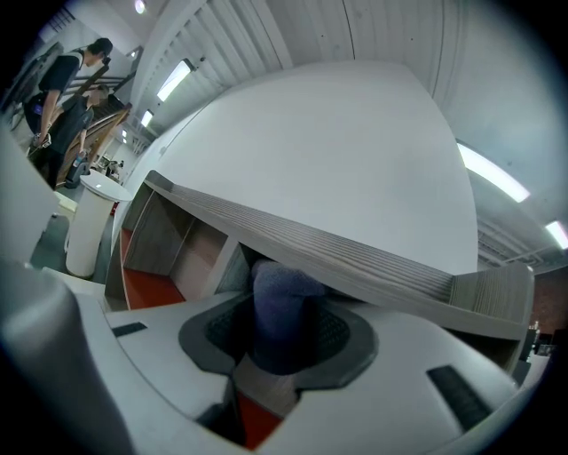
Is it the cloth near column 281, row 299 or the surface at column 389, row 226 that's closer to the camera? the cloth near column 281, row 299
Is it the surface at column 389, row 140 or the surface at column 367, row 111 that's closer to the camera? the surface at column 389, row 140
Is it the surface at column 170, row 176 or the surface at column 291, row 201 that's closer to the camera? the surface at column 291, row 201
